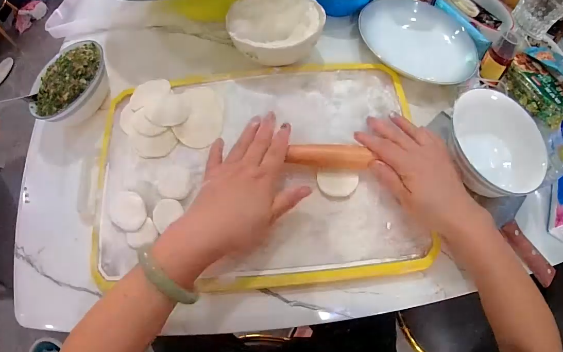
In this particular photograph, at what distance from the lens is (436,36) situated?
44.1 centimetres

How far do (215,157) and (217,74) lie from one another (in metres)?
0.160

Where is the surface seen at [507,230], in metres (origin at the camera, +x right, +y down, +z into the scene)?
(0.305, 0.066, 0.342)

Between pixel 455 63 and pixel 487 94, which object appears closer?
pixel 487 94

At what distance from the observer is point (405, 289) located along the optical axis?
33.5cm

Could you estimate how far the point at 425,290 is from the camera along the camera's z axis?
33.4 cm

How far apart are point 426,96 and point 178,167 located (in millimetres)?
360

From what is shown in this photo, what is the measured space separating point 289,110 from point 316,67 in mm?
88

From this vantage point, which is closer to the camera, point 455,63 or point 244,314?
point 244,314

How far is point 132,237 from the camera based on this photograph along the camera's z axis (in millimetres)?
349

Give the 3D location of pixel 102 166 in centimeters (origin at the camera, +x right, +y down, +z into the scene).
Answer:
(-25.3, -1.9, 39.7)

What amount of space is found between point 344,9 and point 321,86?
0.557 ft

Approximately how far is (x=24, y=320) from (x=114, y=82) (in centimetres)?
41.3

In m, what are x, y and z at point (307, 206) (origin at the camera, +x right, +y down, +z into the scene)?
(0.030, 0.035, 0.357)

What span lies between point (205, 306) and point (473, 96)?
0.411 metres

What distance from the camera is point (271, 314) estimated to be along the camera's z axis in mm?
334

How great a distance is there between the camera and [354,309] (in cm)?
33.5

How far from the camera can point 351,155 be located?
35.5 centimetres

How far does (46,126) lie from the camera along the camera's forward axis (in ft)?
1.444

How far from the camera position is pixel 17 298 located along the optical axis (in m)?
0.340
